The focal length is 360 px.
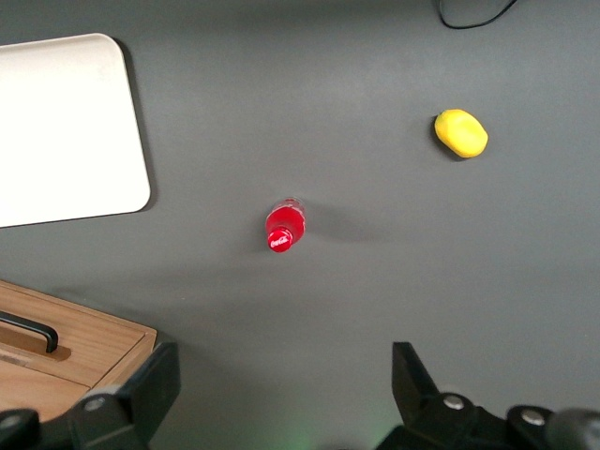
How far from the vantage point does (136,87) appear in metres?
0.545

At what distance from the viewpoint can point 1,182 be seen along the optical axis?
0.575m

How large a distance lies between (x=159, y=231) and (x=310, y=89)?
329 millimetres

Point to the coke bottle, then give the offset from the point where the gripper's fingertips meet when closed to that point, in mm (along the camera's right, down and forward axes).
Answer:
(284, 225), offset (-15, -53, 304)

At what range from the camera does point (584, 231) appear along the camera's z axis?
1.912 feet

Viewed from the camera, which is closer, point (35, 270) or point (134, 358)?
point (134, 358)

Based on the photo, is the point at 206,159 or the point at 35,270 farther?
the point at 35,270

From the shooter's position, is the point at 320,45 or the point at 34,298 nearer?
the point at 320,45

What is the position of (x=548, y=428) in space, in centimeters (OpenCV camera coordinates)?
(5.7, 4.8, 8.4)

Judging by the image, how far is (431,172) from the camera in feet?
1.856

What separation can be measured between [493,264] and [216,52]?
553 millimetres

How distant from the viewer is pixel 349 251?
59.3 cm

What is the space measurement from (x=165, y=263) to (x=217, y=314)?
0.122m

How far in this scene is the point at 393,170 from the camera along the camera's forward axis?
22.28 inches

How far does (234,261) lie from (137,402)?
0.493 meters

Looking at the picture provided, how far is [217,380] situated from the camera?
64.3cm

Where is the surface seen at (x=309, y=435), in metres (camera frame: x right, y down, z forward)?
(0.010, 0.389, 0.664)

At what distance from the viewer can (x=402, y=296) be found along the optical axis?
0.608 metres
